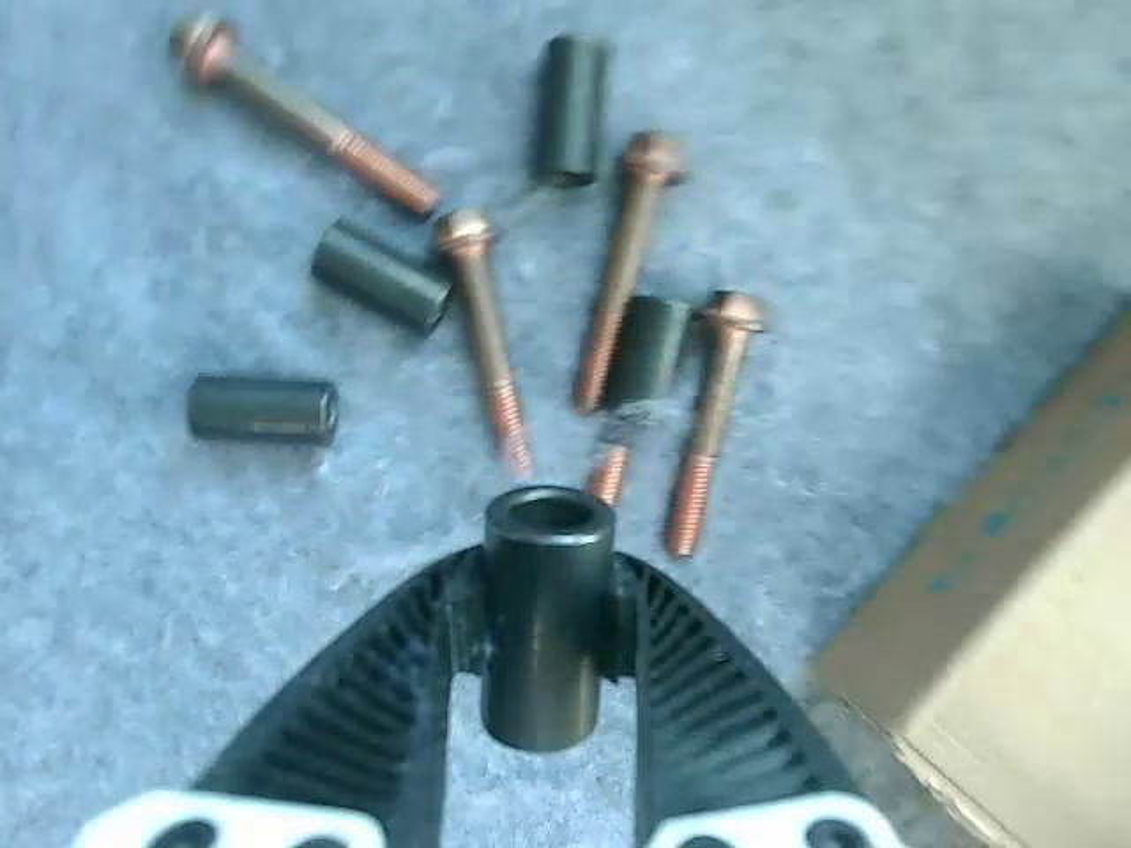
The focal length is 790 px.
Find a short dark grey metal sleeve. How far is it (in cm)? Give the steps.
Location: (548, 543)
Endpoints: (542, 750), (551, 487)
Size in the image = sqrt((551 - 542)^2 + (750 - 487)^2) = 263 px
True size ≈ 4.1 cm
Depth = focal length * true size / size in the image = 790 * 4.1 / 263 = 12.3 cm
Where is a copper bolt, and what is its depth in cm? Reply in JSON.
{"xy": [202, 39], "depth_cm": 19.8}
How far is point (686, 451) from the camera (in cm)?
23.0
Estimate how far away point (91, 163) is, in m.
0.209
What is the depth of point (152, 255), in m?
0.212
